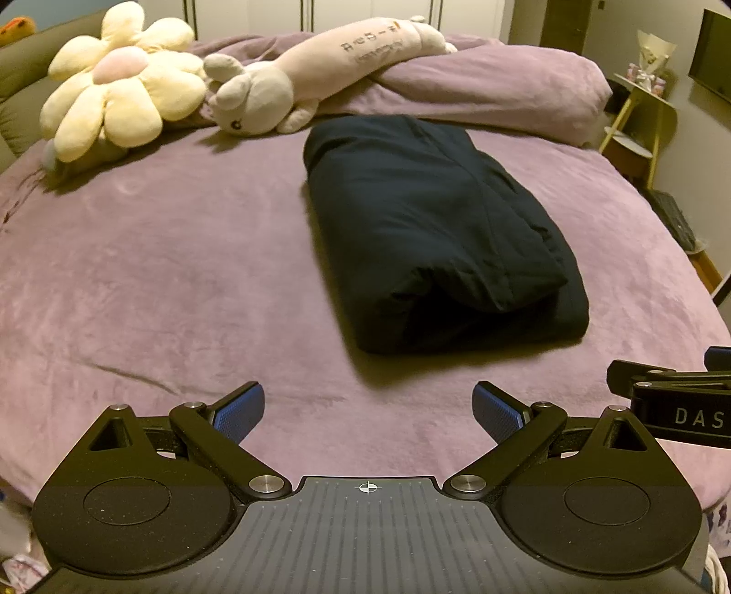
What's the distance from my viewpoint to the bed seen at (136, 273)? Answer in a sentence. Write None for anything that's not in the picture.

That's 37.5 cm.

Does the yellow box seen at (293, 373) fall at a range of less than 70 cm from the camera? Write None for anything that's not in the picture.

None

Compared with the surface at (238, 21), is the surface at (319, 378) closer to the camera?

yep

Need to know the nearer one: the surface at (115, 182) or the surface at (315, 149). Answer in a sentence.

The closer one is the surface at (315, 149).

